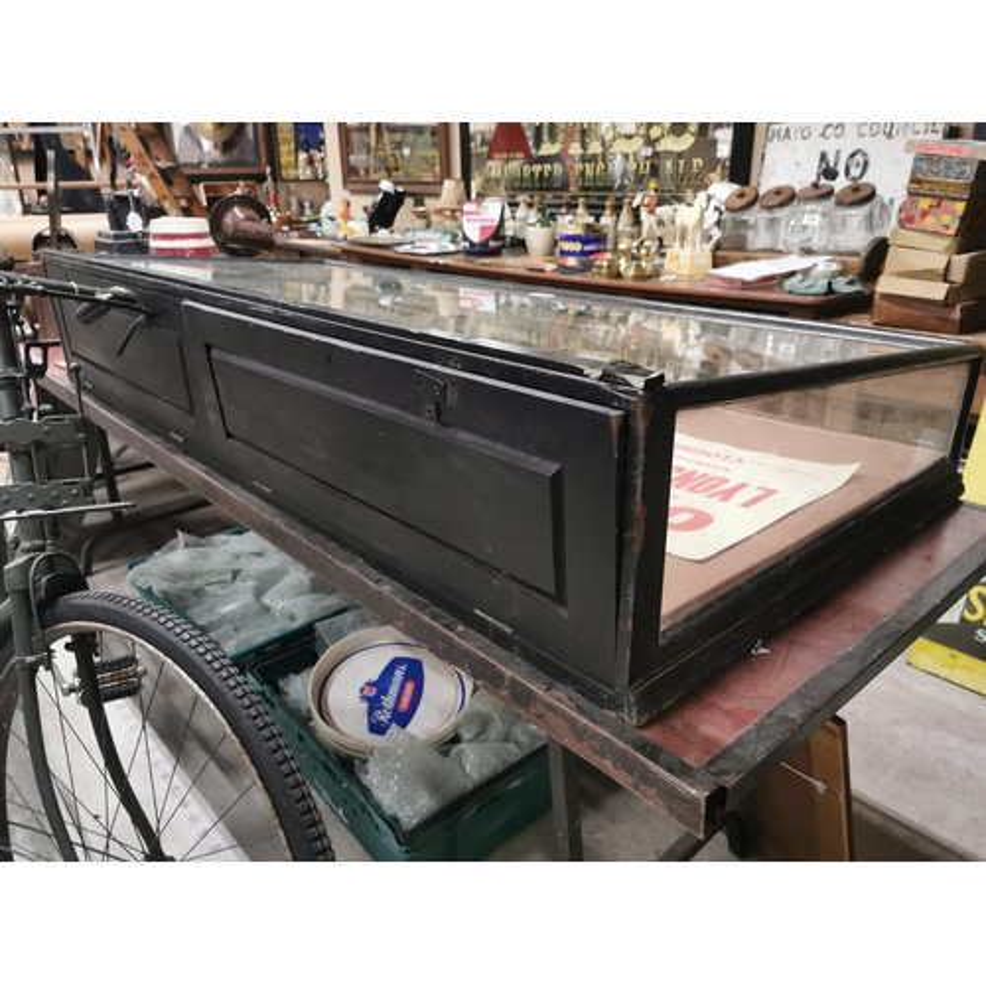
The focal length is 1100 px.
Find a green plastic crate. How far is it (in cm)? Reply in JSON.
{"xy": [363, 813], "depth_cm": 166.8}
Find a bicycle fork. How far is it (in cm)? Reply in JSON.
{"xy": [89, 699], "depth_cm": 142.9}
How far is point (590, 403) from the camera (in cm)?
104.0
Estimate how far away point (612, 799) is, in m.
1.872
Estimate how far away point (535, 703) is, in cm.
113.5
